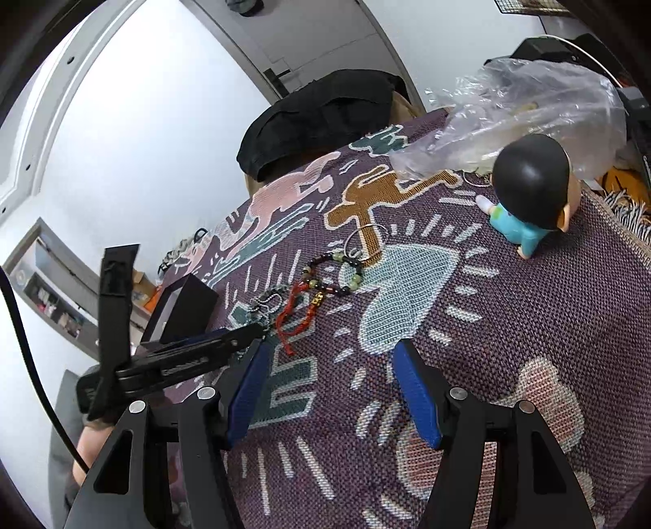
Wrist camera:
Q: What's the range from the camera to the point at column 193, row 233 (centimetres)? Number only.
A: 188.3
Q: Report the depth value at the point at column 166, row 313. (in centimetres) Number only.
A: 36.2
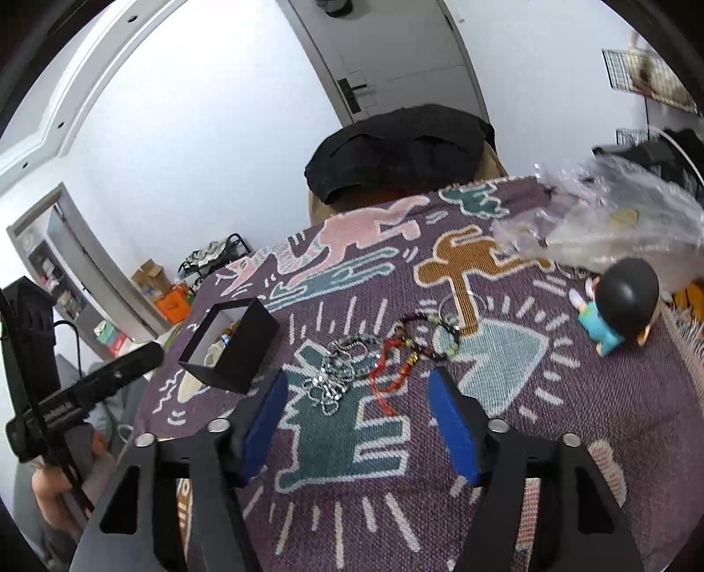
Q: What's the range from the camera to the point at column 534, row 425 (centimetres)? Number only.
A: 15.8
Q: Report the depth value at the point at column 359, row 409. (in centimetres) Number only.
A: 23.7
